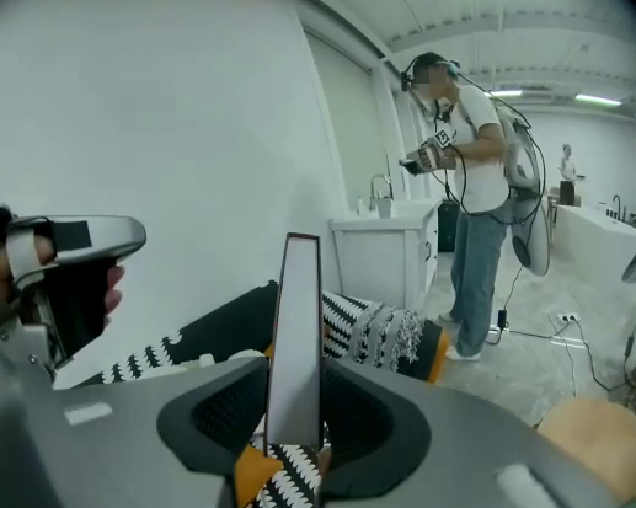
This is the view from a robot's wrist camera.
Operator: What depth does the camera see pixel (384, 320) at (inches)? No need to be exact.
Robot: 21 inches
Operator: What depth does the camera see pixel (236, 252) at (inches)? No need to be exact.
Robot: 26 inches
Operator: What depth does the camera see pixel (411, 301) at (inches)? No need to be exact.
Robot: 36 inches
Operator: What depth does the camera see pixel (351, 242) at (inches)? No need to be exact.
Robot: 41 inches
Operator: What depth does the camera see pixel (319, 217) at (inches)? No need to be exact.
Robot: 40 inches
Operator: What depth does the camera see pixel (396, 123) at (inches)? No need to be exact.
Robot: 79 inches
